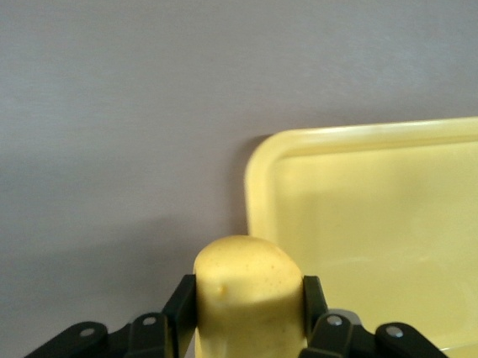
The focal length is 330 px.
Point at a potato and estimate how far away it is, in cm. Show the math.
Location: (249, 339)
Edge pixels: (198, 309), (302, 308)
Span in the image = √((302 - 198)² + (309 - 308)²) = 104 px
Physical span ≈ 4.4 cm
Distance = focal length × physical span / span in the image = 330 × 4.4 / 104 = 14.0 cm
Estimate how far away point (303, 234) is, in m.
0.27
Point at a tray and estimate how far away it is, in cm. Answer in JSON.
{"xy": [412, 217], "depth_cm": 28.2}
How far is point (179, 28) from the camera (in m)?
0.23
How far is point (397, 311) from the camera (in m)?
0.30
